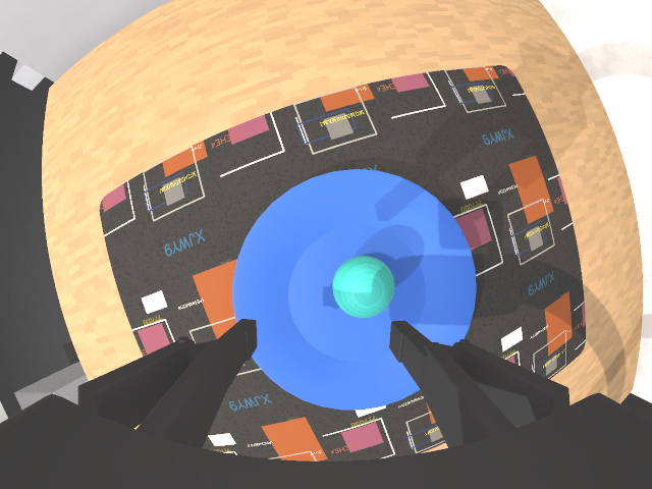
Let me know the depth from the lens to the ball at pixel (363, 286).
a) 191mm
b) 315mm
a
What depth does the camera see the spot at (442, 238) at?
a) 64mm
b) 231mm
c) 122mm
b
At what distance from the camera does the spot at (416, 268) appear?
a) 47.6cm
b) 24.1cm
b
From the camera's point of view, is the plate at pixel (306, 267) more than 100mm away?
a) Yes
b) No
a
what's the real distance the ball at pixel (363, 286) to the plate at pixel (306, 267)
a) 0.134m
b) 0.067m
b
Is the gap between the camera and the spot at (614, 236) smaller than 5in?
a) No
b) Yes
a
